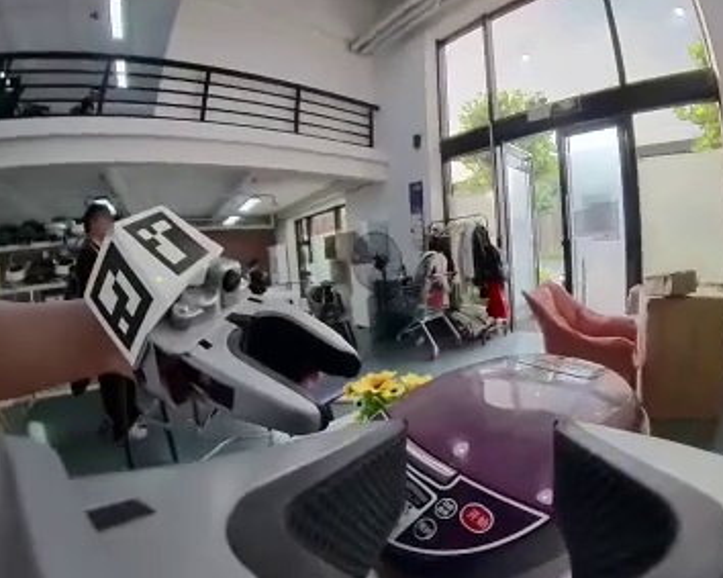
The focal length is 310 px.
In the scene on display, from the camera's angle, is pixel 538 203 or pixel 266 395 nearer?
pixel 266 395

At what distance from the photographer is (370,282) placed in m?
4.635

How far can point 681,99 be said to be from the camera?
1.496 metres

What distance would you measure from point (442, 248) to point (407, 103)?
2368mm

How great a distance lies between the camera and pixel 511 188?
335.2cm

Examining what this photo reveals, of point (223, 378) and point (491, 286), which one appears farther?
point (491, 286)

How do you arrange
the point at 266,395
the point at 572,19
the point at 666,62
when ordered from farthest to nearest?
the point at 572,19
the point at 666,62
the point at 266,395

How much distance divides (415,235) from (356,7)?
421.6 cm

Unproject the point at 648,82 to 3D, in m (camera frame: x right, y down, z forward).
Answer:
(2.545, -2.039, 1.718)

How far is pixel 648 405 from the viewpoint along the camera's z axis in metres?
1.306

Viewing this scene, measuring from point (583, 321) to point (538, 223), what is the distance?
1.928 m

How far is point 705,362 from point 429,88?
15.303 ft

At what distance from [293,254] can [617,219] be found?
714.2 centimetres

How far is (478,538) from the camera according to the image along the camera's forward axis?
166 mm

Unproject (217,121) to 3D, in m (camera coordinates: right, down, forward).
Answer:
(-1.975, -2.075, 3.831)

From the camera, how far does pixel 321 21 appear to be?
4260 mm

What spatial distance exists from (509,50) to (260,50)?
3.496 m

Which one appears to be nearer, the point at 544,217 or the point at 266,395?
the point at 266,395

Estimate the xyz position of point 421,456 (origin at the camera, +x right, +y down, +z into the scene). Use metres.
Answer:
(0.044, 0.146, 0.251)

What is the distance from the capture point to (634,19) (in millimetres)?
1675

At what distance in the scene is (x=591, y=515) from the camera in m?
0.050

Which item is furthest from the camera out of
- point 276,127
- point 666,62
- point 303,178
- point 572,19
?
point 303,178

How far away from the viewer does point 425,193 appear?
4.204m
